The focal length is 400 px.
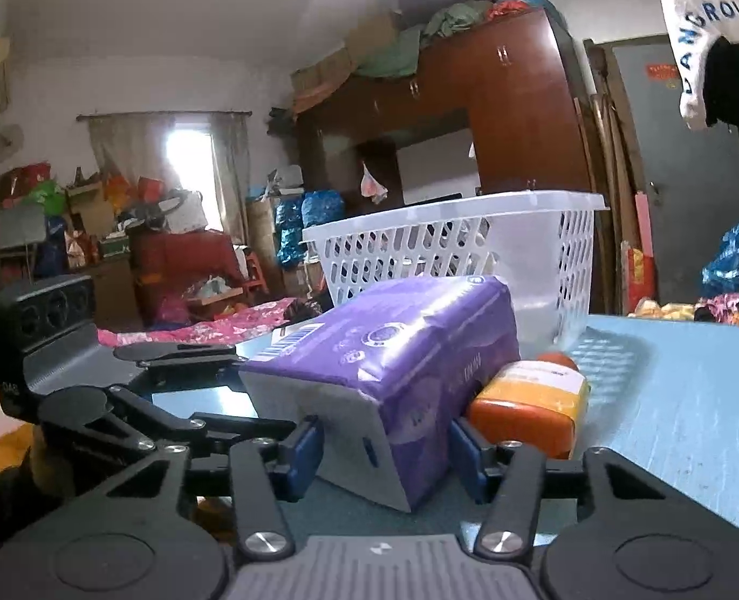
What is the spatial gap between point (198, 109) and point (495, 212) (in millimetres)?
4205

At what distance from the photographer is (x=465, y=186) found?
3216 millimetres

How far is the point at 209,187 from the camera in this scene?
362.9 cm

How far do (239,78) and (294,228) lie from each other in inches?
77.33

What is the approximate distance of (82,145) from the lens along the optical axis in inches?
108.29

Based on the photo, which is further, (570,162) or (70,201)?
(70,201)

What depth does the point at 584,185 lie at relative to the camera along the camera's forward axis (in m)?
2.13

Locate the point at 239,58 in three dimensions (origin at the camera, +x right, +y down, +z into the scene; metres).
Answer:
(-1.444, -2.667, 3.685)

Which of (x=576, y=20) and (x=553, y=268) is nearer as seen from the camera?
(x=553, y=268)

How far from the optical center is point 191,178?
11.487 ft

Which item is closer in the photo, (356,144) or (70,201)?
(70,201)

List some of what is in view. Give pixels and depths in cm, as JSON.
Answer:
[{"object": "blue table", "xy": [688, 400], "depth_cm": 18.7}, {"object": "orange bottle", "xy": [526, 406], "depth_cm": 15.3}]

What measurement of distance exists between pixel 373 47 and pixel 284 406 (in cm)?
357.1

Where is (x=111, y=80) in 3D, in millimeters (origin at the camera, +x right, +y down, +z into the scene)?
(-2508, -2178, 2880)

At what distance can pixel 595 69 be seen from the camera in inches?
88.31

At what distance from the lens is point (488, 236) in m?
0.27

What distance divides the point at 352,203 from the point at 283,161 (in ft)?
3.77

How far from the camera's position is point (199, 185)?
3.57m
